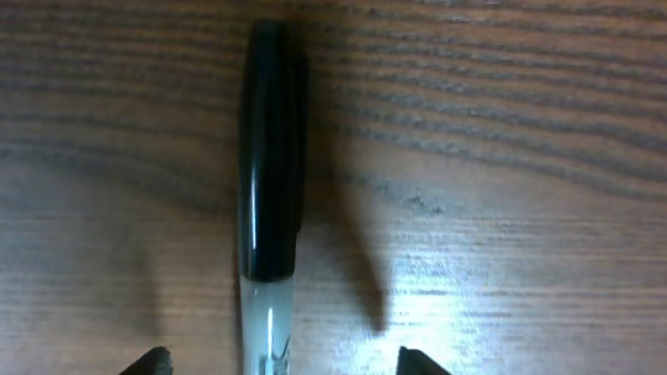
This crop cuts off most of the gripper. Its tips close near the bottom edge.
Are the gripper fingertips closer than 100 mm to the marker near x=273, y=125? yes
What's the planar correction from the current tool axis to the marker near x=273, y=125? left: 3 mm, then up: 56 mm
